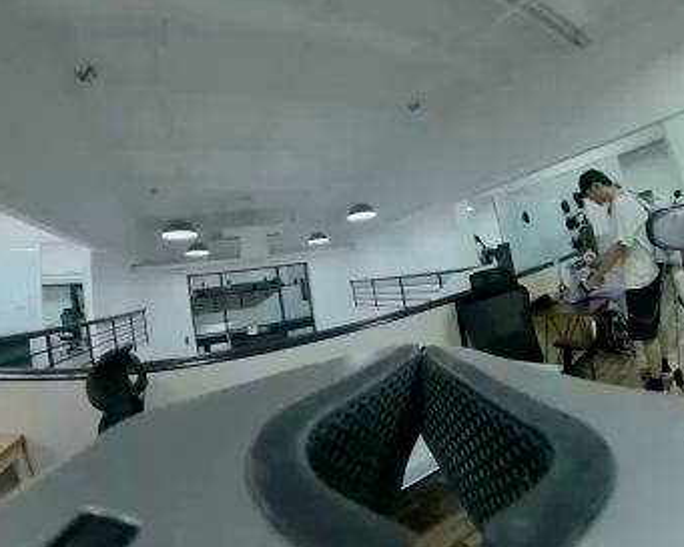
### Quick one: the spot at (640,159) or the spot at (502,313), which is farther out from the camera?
the spot at (640,159)

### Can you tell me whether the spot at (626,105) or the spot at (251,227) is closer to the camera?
the spot at (626,105)

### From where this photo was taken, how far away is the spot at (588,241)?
288 cm

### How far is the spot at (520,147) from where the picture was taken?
336 cm

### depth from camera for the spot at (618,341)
220 cm

